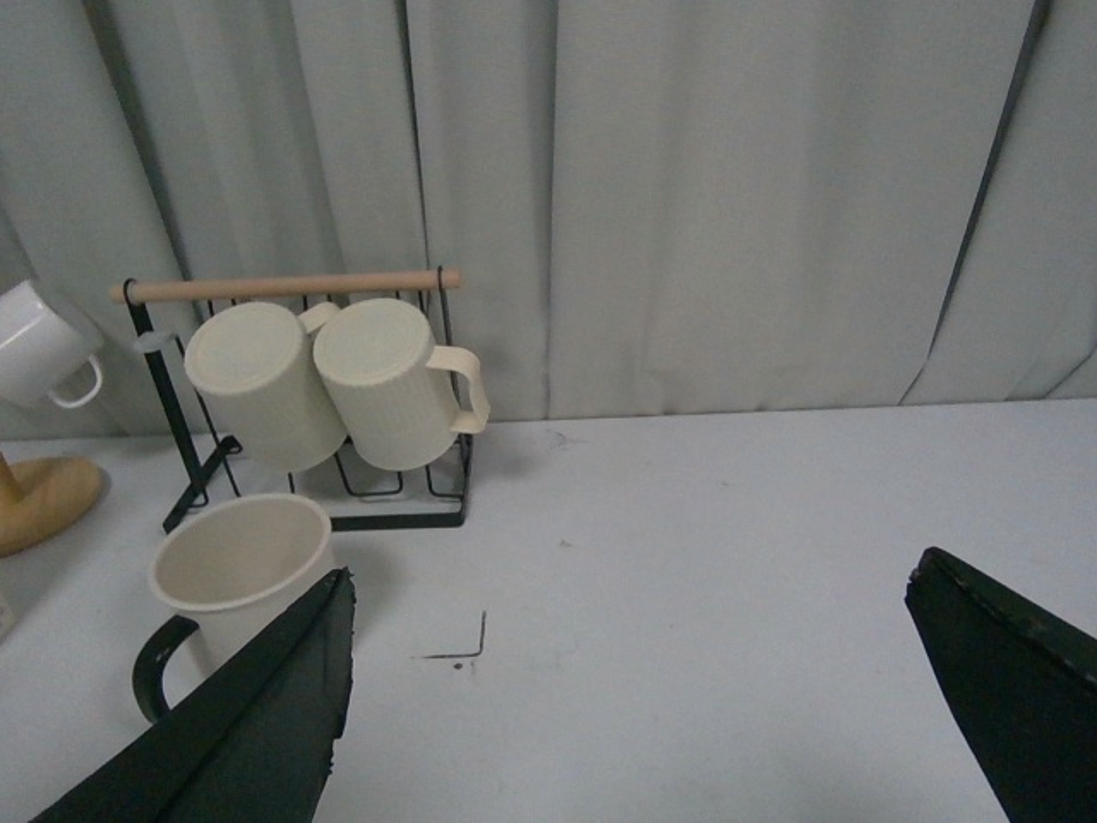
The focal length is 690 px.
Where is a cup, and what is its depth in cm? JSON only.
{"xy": [383, 367], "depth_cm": 41.8}
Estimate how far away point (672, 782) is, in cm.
34.5
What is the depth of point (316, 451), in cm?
47.7
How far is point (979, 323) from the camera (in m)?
0.587
